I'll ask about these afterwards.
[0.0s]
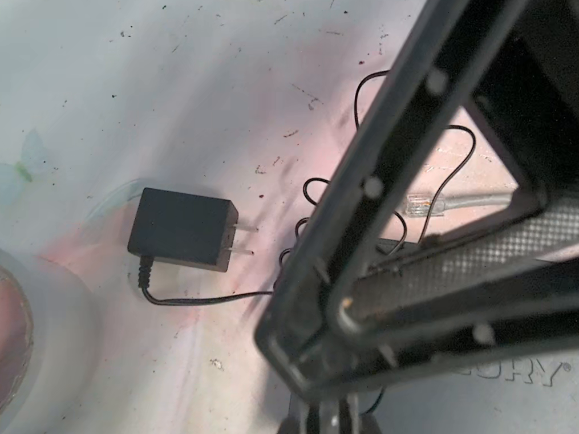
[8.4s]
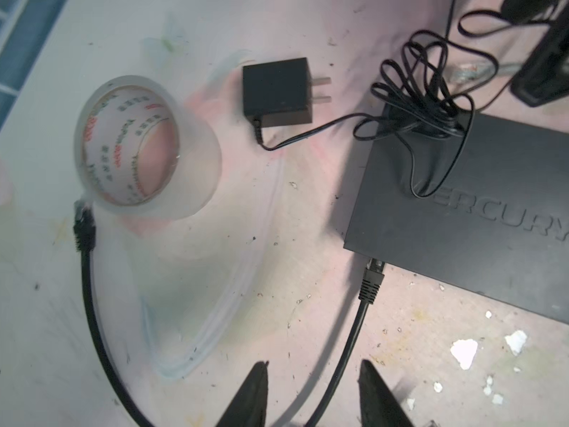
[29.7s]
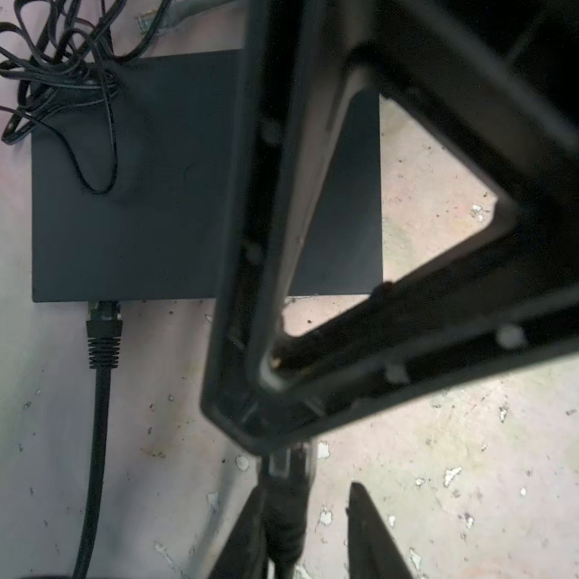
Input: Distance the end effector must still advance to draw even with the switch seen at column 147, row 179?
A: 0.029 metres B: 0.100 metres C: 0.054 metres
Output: B
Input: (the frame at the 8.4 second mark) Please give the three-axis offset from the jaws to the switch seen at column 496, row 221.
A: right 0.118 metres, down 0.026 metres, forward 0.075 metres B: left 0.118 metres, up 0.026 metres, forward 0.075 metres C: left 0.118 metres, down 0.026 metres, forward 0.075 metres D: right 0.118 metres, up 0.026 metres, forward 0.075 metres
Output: D
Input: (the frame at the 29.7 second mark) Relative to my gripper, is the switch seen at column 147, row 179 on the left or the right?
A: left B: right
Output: A
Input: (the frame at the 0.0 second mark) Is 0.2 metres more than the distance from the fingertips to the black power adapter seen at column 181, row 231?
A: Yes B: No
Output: A
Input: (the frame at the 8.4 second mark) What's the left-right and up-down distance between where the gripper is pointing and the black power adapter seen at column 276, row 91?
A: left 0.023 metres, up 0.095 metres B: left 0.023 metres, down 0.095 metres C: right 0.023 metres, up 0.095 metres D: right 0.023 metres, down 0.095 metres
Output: A
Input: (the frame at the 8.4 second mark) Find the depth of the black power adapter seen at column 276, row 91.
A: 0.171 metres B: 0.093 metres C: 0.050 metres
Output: A
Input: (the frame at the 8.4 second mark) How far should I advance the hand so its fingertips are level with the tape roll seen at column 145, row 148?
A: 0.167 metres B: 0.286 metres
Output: A
